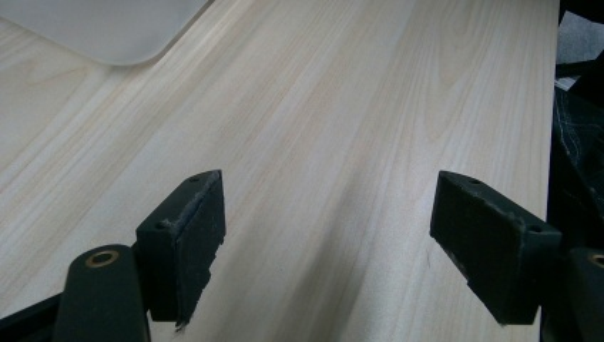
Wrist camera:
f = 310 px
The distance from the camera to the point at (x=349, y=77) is 17.4cm.
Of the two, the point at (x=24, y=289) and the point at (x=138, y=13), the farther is the point at (x=138, y=13).
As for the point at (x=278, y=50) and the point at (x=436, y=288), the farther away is the point at (x=278, y=50).
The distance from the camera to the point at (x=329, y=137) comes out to 15.6cm.
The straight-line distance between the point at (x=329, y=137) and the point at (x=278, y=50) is 6.0cm.
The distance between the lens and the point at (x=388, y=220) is 14.3cm.
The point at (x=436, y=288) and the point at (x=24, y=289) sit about 15.8cm from each other.
